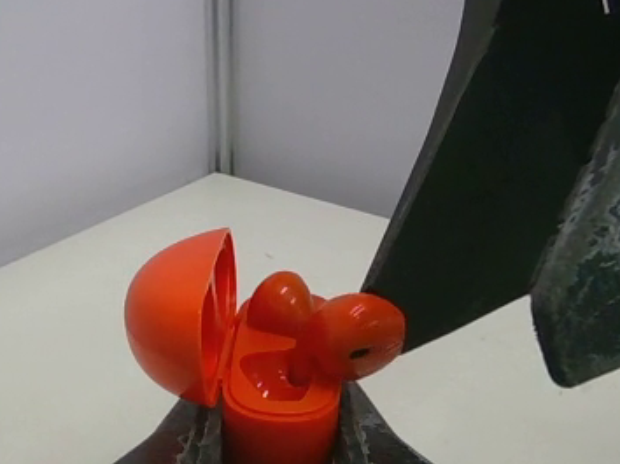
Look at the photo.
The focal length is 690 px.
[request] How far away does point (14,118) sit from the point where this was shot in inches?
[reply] 26.6 in
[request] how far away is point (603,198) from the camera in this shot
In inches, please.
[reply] 3.4 in
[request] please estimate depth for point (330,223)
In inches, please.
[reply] 31.7 in
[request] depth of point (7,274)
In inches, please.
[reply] 26.0 in
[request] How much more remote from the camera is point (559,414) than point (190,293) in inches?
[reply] 15.4 in
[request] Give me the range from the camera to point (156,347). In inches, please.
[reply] 4.5 in
